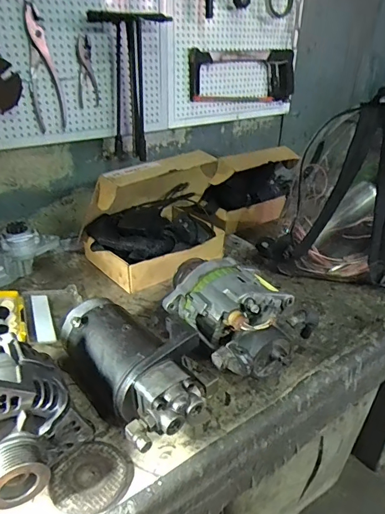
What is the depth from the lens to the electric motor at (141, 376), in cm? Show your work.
Edges: (67, 315), (202, 408)
Physical span across the view: about 23.8 cm
Span in pixels = sqrt((202 - 67)^2 + (408 - 315)^2) = 164 px
Focal length: about 410 px
Depth = focal length * physical span / span in pixels = 410 * 23.8 / 164 = 59.5 cm
